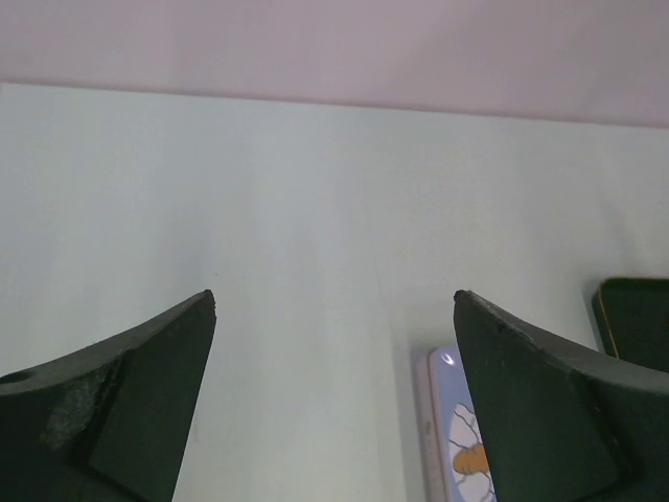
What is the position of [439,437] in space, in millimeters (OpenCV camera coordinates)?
(87, 157, 347)

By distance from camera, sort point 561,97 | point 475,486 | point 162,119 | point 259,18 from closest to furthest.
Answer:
point 475,486 < point 259,18 < point 162,119 < point 561,97

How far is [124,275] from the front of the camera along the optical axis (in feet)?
1.331

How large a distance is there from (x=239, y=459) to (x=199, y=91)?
426mm

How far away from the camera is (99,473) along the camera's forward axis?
0.078m

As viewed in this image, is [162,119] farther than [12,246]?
Yes

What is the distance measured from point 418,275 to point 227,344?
218 mm

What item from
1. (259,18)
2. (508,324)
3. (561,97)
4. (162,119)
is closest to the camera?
(508,324)

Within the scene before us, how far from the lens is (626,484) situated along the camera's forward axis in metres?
0.065

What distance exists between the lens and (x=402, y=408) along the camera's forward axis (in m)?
0.398

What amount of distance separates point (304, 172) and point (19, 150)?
31.3 centimetres

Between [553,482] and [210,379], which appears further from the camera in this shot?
[210,379]

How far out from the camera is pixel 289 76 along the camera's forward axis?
1.646 ft

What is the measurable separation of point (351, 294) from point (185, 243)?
0.184 m

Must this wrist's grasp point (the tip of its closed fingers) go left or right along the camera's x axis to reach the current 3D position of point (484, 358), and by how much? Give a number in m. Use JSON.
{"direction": "right", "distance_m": 0.044}

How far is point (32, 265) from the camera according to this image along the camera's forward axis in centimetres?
39.5

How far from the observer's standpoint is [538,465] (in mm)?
87

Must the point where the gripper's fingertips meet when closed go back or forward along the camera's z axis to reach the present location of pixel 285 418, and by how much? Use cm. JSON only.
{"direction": "forward", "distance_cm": 22.7}

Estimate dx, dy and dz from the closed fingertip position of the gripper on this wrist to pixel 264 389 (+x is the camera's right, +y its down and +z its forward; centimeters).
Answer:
(-6.7, 11.0, 23.5)

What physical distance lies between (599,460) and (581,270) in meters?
0.503

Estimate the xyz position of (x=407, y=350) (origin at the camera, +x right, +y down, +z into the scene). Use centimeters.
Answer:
(7.1, 10.0, 42.2)

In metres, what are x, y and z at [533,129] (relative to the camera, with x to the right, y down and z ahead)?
(0.283, -0.181, 0.588)

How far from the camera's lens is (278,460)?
1.186ft

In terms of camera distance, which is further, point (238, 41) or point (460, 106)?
point (460, 106)

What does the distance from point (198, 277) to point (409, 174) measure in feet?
0.928

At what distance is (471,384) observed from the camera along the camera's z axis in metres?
0.129

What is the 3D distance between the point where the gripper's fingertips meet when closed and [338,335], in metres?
0.275
